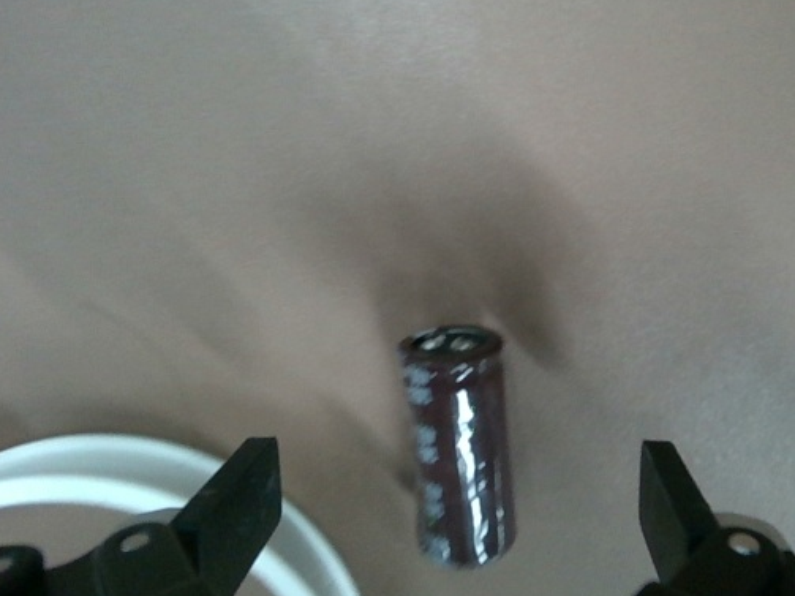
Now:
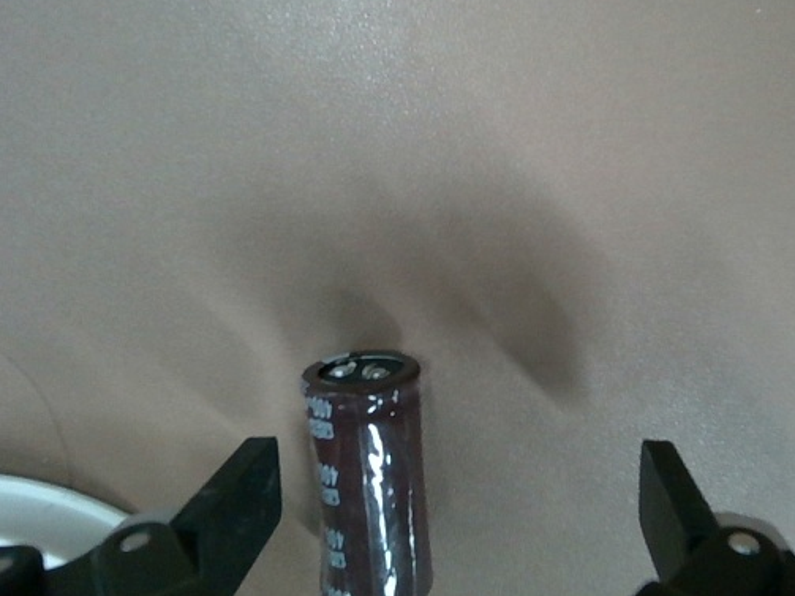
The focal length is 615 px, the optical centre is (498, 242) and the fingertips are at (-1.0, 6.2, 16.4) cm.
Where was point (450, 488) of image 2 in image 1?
[530, 448]
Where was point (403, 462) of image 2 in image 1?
[490, 425]
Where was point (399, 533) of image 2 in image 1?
[486, 489]
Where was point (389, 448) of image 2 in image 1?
[477, 413]
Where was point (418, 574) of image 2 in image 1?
[504, 526]
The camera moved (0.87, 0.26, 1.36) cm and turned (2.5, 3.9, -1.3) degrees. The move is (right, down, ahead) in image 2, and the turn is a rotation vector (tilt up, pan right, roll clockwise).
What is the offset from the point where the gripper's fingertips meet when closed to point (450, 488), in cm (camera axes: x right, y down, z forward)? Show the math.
In image 1: (530, 448)
Lens distortion: small
Corrected for the turn = (530, 448) rotated by (-2.5, -3.9, 1.3) degrees = (483, 478)
Disparity in x = 483 − 450 = 33 px
Pixels from centre = 483 − 498 = -15 px
Depth = (focal length × move right − pixels from centre × move ahead) ÷ disparity = (615 × 0.87 − (-15) × 1.36) ÷ 33 = (535.05 − (-20.4)) ÷ 33 = 555.45 ÷ 33 = 16.8 cm
Right of the camera = (x − centre x) × depth ÷ focal length = (450 − 498) × 16.8 ÷ 615 = -1.3 cm
Down from the camera = (y − centre y) × depth ÷ focal length = (488 − 242) × 16.8 ÷ 615 = 6.7 cm
Offset = (right, down, depth) − fingertips = (-1.3, 6.7, 16.8) − (-1.0, 6.2, 16.4) = (-0.3, 0.5, 0.4) cm
If I closed now, would that point be between the fingertips? yes
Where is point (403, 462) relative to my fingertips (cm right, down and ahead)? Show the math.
In image 1: (490, 425)
Lens distortion: small
Corrected for the turn = (490, 425) rotated by (-2.5, -3.9, 1.3) degrees = (443, 455)
Disparity in x = 443 − 403 = 40 px
Pixels from centre = 443 − 498 = -55 px
Depth = (focal length × move right − pixels from centre × move ahead) ÷ disparity = (615 × 0.87 − (-55) × 1.36) ÷ 40 = (535.05 − (-74.8)) ÷ 40 = 609.85 ÷ 40 = 15.2 cm
Right of the camera = (x − centre x) × depth ÷ focal length = (403 − 498) × 15.2 ÷ 615 = -2.3 cm
Down from the camera = (y − centre y) × depth ÷ focal length = (462 − 242) × 15.2 ÷ 615 = 5.4 cm
Offset = (right, down, depth) − fingertips = (-2.3, 5.4, 15.2) − (-1.0, 6.2, 16.4) = (-1.3, -0.8, -1.2) cm
If I closed now, would that point be between the fingertips? yes
